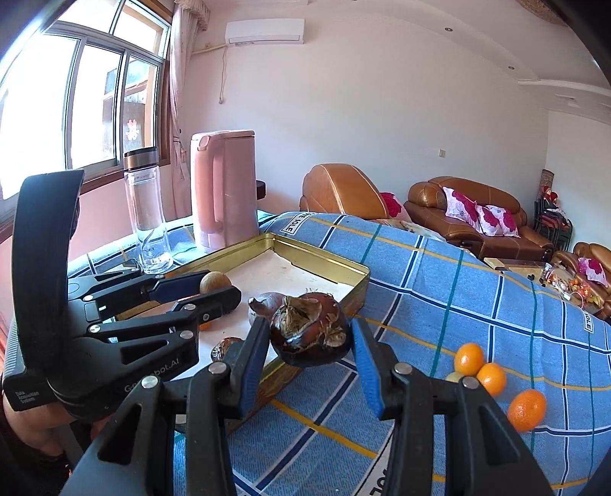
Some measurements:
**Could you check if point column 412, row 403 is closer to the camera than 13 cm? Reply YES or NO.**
YES.

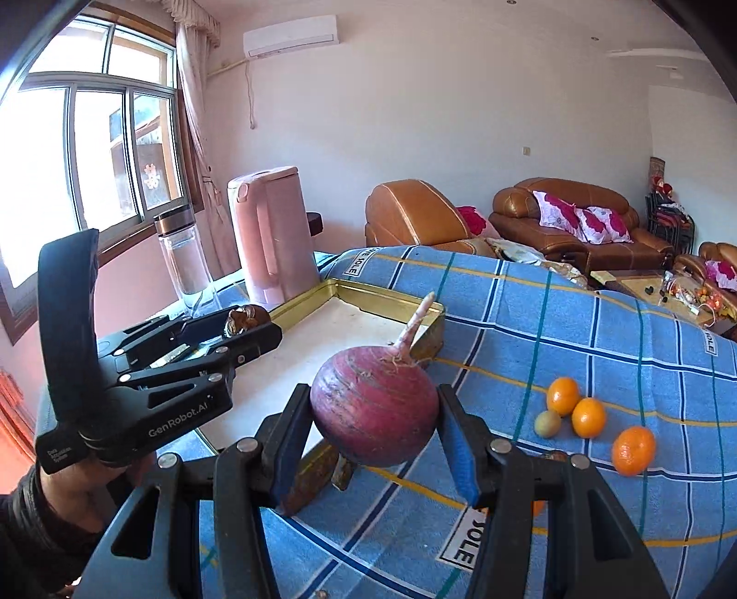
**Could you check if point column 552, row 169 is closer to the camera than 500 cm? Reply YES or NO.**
YES.

